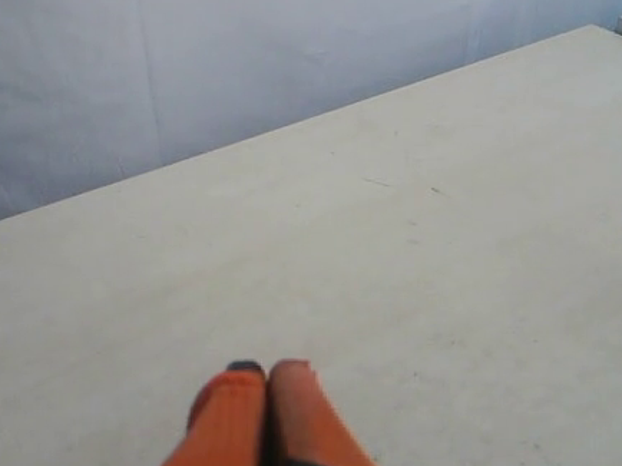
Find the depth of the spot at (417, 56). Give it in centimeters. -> 97 cm from the camera.
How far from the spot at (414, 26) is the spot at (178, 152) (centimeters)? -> Just about 36 cm.
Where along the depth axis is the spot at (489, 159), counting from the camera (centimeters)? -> Close to 73 cm.
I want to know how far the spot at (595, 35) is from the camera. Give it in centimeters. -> It's roughly 99 cm from the lens.
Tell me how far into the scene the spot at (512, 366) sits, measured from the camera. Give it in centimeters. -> Estimated at 51 cm.
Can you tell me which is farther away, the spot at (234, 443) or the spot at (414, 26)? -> That's the spot at (414, 26).
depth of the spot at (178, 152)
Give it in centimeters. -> 85 cm, roughly.
